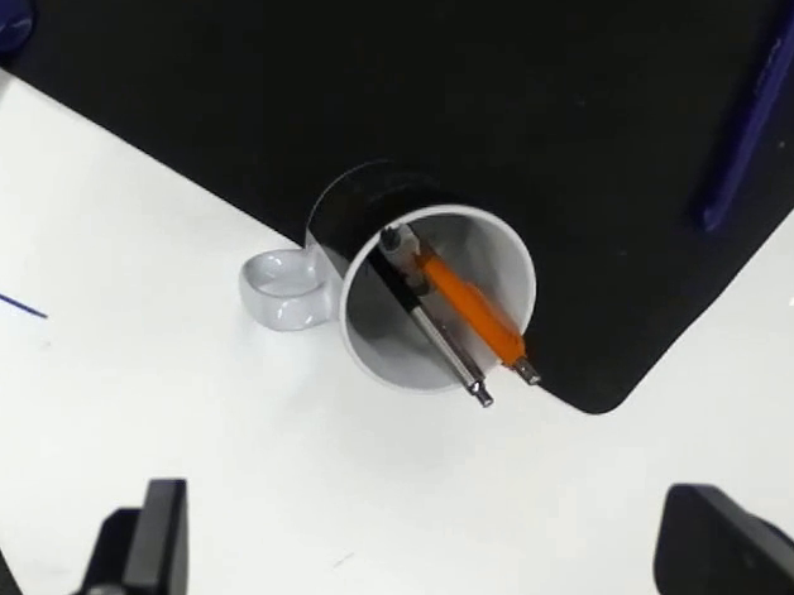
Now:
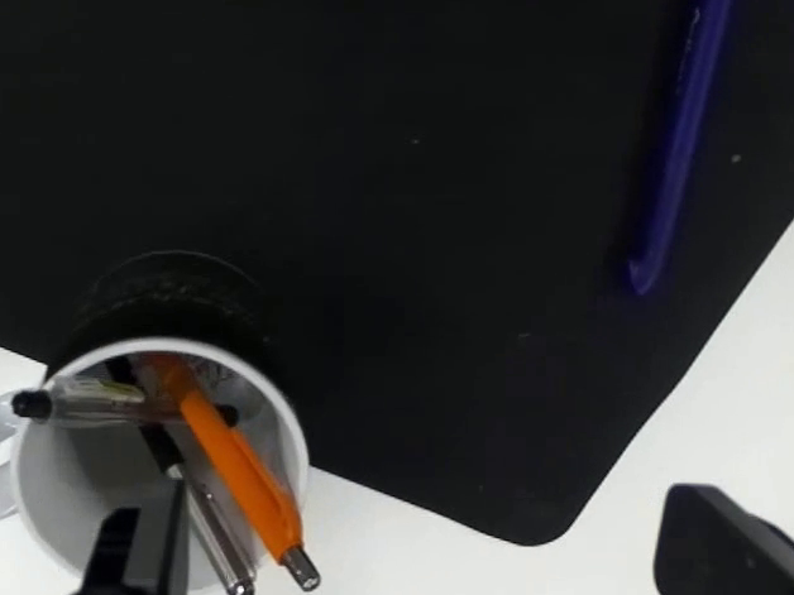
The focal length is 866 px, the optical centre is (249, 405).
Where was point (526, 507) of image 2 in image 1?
[594, 383]
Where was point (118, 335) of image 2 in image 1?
[421, 203]
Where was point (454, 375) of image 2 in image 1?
[568, 278]
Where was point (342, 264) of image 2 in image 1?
[511, 185]
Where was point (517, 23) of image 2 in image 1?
[663, 30]
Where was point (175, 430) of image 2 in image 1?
[412, 283]
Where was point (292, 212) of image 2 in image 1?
[486, 143]
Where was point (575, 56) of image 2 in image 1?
[695, 58]
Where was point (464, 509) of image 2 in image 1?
[552, 381]
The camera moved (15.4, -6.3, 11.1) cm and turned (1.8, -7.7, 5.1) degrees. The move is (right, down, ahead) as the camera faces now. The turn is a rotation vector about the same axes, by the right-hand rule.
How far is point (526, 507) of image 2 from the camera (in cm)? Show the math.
Match in image 1: (594, 383)
Lens distortion: small
With the camera's turn undone = (594, 383) rotated by (-1.8, 7.7, -5.1) degrees = (734, 372)
Parallax in x = 734 - 526 = 208 px
Pixels from centre = 734 - 249 = 485 px
Depth = (focal length · move right - pixels from centre · move ahead) / parallax = (866 · 15.4 - 485 · 11.1) / 208 = (13336.4 - 5383.5) / 208 = 7952.9 / 208 = 38.2 cm
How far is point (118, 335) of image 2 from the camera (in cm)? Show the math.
Match in image 1: (421, 203)
Lens distortion: small
With the camera's turn undone = (421, 203) rotated by (-1.8, 7.7, -5.1) degrees = (526, 205)
Parallax in x = 526 - 118 = 408 px
Pixels from centre = 526 - 249 = 277 px
Depth = (focal length · move right - pixels from centre · move ahead) / parallax = (866 · 15.4 - 277 · 11.1) / 408 = (13336.4 - 3074.7) / 408 = 10261.7 / 408 = 25.2 cm
